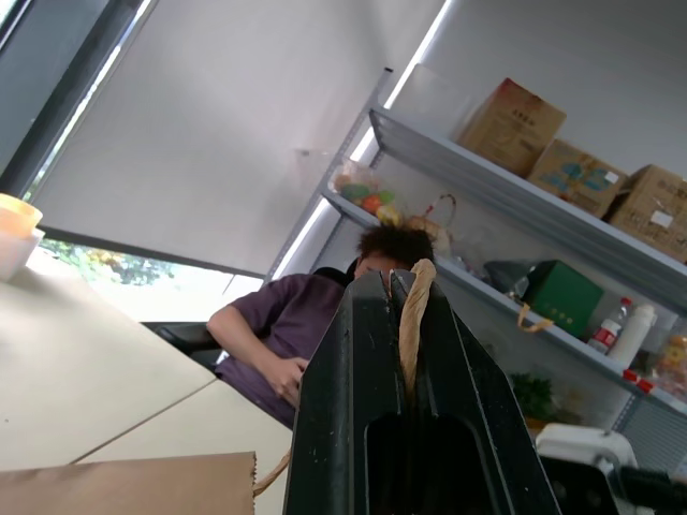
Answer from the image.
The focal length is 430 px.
A straight line from the surface at (633,378) to the surface at (611,341) would be 13 cm long.
Depth-wise, of the surface at (273,329) and the surface at (633,378), the nearer is the surface at (273,329).
The surface at (424,327) and the surface at (611,341) differ in depth, and the closer of them is the surface at (424,327).
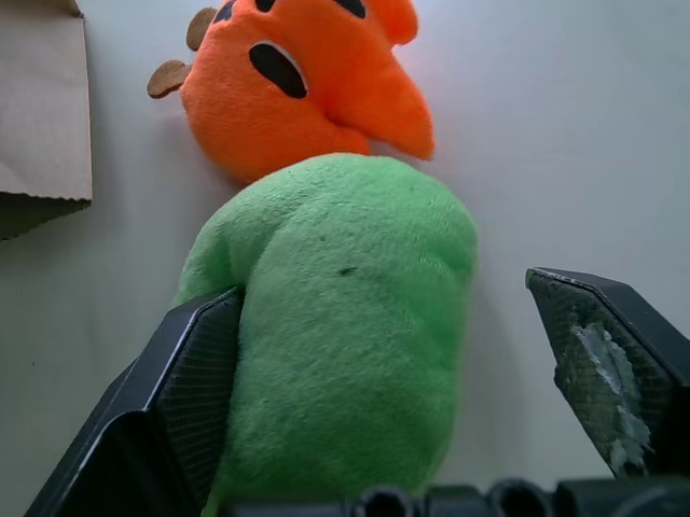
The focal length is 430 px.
A straight line from the surface at (322,86) to the surface at (374,32) would be 3 cm long.
Depth-wise, of the surface at (203,432) and the surface at (259,235), the nearer is the surface at (203,432).
The surface at (597,372) and the surface at (374,32) differ in depth, and the closer of them is the surface at (597,372).
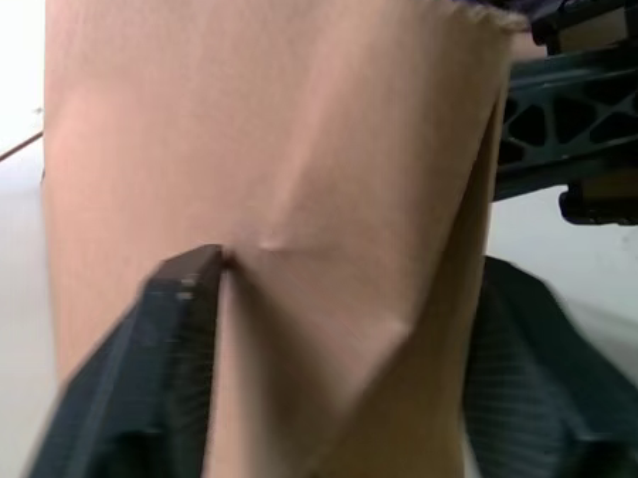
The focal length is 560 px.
A straight line from the surface at (247,403) to the surface at (428,159) would be 5 cm long.
The surface at (428,159) and the surface at (556,82) differ in depth, and the closer of them is the surface at (428,159).
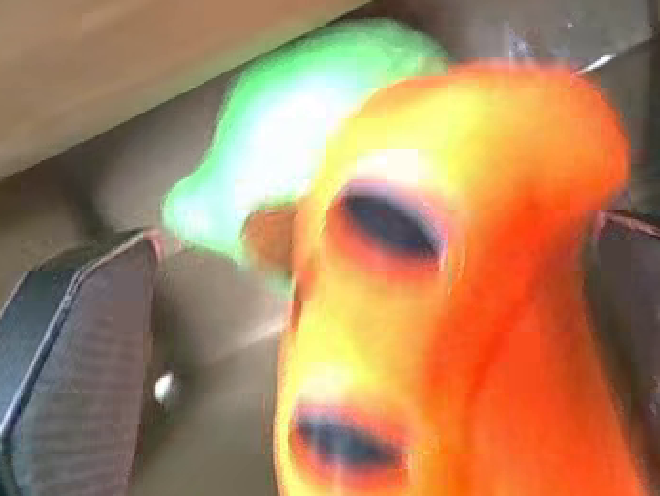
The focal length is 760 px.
A straight line from the surface at (437,456) to the surface at (77,342) would be 6 cm long.
The surface at (77,342) and the surface at (529,224) differ in depth, and the closer of them is the surface at (77,342).
